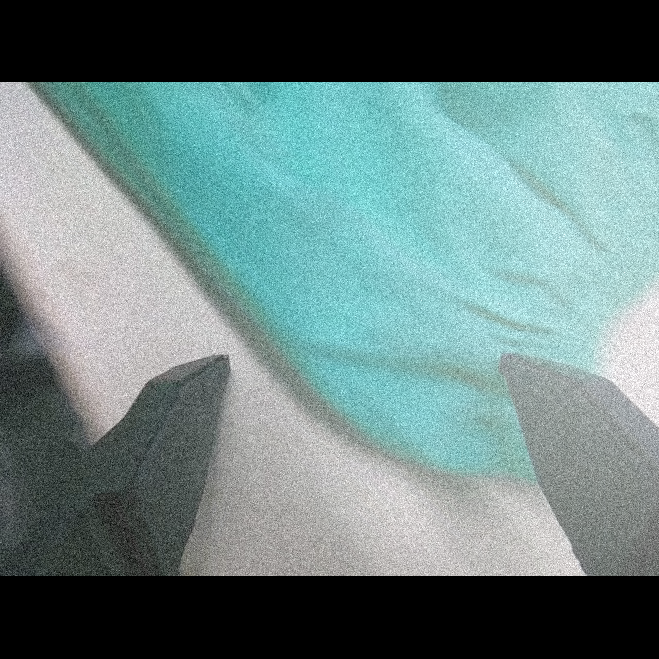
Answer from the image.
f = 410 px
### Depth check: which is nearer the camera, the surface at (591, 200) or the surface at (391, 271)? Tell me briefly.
The surface at (391, 271) is in front.

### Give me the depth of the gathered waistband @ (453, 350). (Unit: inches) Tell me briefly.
3.9 in or so.

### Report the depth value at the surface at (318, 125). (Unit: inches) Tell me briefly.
4.6 in or so.

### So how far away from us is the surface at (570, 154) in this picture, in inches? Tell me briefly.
Somewhere near 4.9 in.

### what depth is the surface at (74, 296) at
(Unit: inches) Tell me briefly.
The depth is 4.4 in.

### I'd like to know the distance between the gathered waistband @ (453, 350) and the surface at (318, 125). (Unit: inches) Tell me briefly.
It comes to 2.9 in.

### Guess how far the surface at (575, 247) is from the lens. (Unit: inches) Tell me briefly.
The depth is 4.7 in.

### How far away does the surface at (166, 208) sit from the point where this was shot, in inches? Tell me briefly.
About 4.3 in.

